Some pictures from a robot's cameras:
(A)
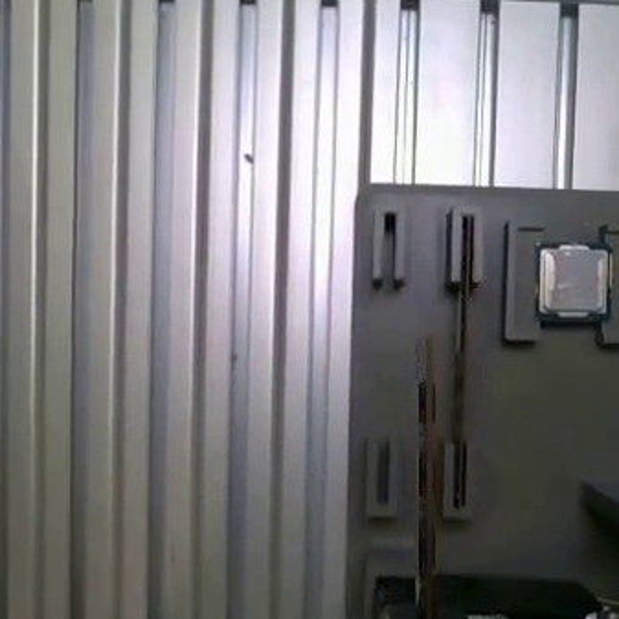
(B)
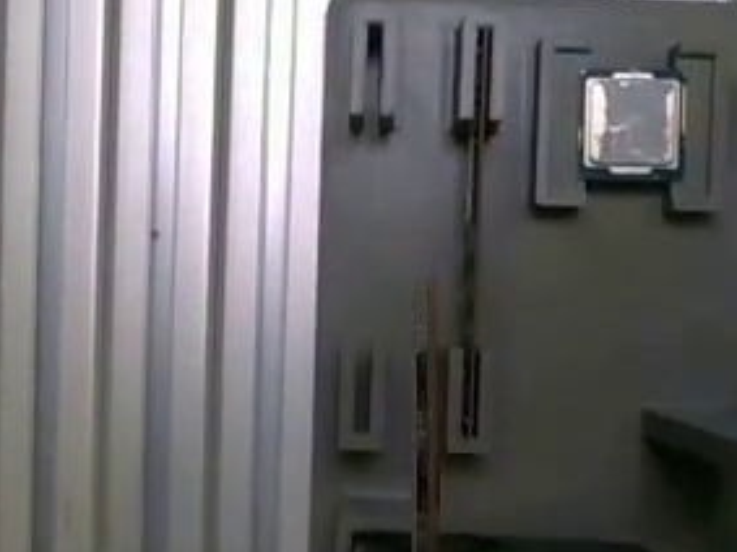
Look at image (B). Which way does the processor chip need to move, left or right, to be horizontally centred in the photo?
left
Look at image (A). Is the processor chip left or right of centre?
right
